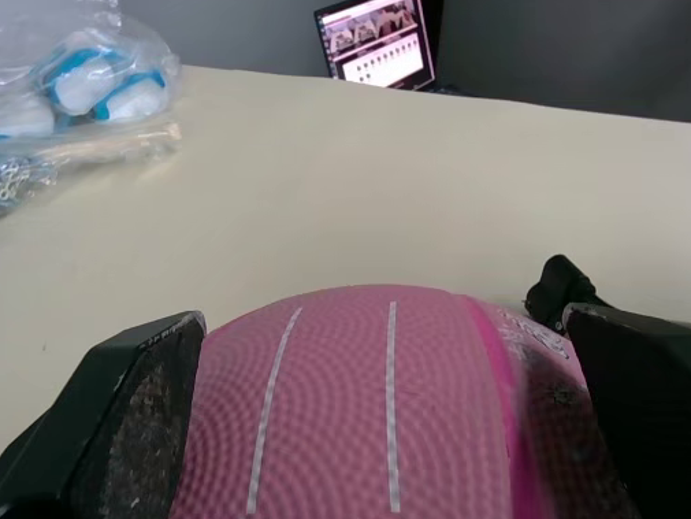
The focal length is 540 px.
Prompt: Determine the distance from the point at column 192, row 500 to the laptop @ column 375, row 37. In centimetres, please. Return JSON.
Response: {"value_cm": 95.7}

Prompt: What's the as-the-crow-flies distance from the point at column 204, row 481 to the point at column 333, row 381 (centimetres)? Return JSON.
Response: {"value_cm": 2.4}

Prompt: The laptop @ column 375, row 37 is further than the point at column 271, row 355 by how much (centimetres)? Return JSON.
Response: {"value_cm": 84.1}

Prompt: How far into the scene is the point at column 471, row 329, counting from the camera (centimetres)? Return JSON.
Response: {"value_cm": 10.2}

Prompt: Which has the larger distance to the camera, the point at column 333, row 381 or the point at column 71, row 108? Return JSON.
Response: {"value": "point at column 71, row 108"}

Prompt: is the camera less than 4 cm away from the point at column 338, row 449
Return JSON.
Response: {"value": false}

Prompt: Depth estimate for the point at column 192, row 500, please. In centimetres, please. Return JSON.
Response: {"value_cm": 7.8}

Prompt: Is the point at column 204, row 481 less than 6 cm from the camera? Return JSON.
Response: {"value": false}

